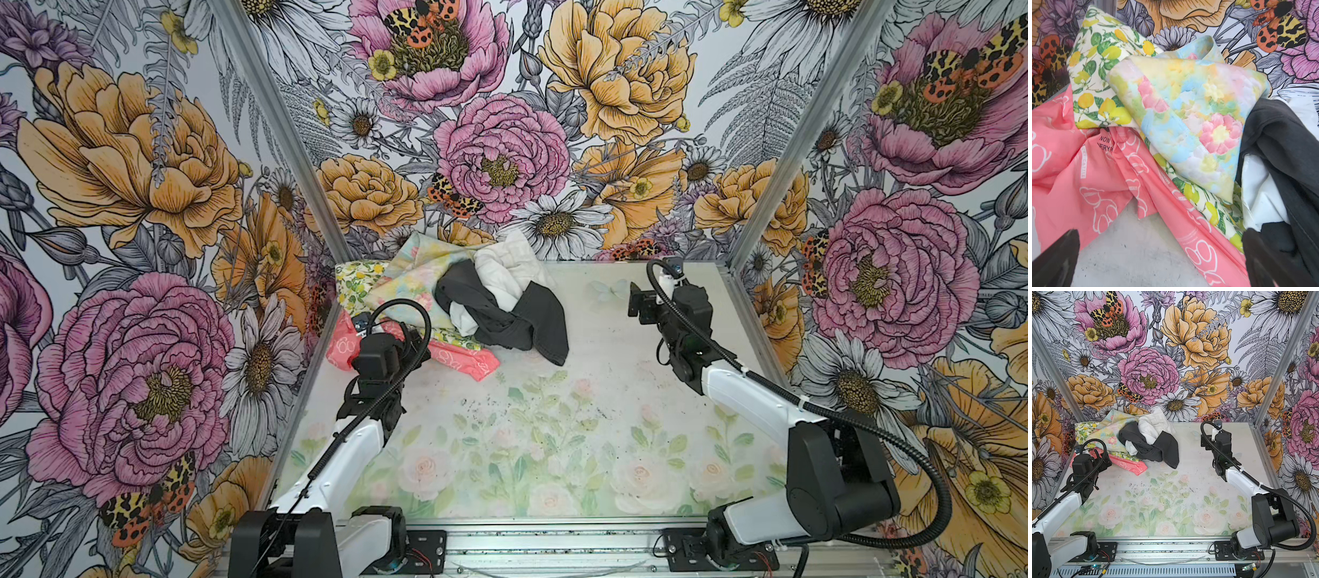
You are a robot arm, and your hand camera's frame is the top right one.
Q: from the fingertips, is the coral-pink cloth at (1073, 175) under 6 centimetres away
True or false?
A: False.
